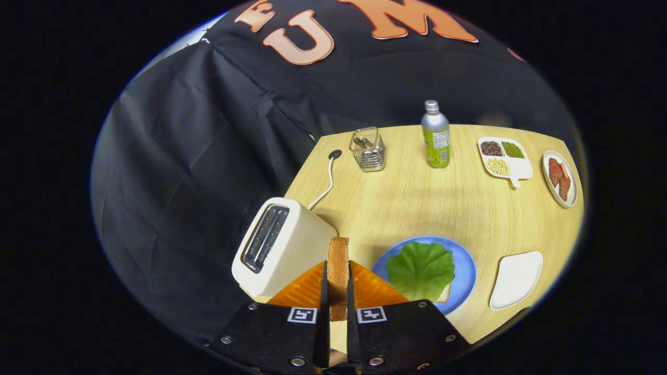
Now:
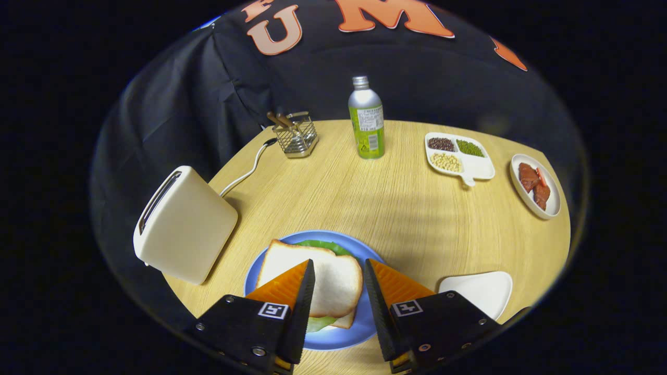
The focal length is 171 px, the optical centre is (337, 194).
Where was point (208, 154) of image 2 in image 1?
[263, 170]
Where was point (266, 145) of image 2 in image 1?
[332, 158]
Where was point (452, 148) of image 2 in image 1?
[500, 151]
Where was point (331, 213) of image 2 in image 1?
[422, 219]
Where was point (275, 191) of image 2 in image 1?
[365, 204]
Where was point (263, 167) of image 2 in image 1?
[341, 182]
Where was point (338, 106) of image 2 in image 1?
[389, 112]
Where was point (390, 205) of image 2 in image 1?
[464, 209]
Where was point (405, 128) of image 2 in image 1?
[457, 132]
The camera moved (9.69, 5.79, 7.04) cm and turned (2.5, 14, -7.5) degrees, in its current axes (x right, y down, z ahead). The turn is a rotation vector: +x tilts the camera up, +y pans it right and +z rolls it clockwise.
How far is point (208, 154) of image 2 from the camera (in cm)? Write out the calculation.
Match in image 1: (263, 170)
Lens distortion: too large to triangulate
Depth by eye: about 72.1 cm
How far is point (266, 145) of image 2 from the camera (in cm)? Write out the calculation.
Match in image 1: (332, 158)
Lens distortion: too large to triangulate
Depth by eye: about 52.0 cm
